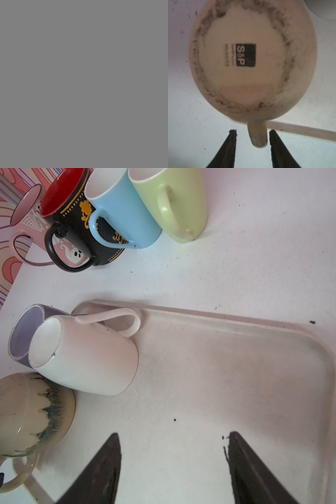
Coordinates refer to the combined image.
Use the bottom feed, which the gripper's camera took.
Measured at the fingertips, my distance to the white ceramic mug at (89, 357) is 0.135 meters.
